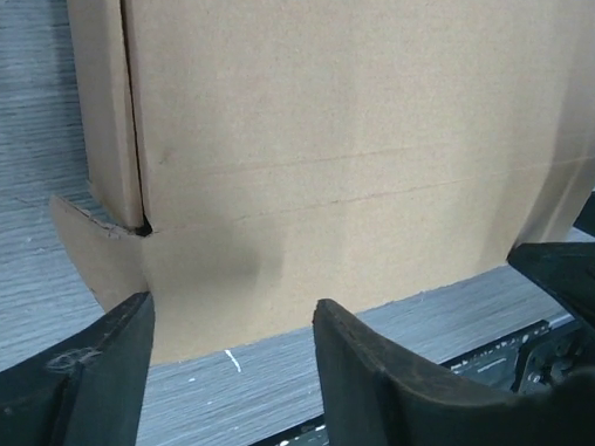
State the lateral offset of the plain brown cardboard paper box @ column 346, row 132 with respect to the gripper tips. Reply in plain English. Roughly 3.9 cm to the right for the plain brown cardboard paper box.
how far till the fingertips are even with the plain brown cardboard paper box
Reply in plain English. 4.5 cm or so.
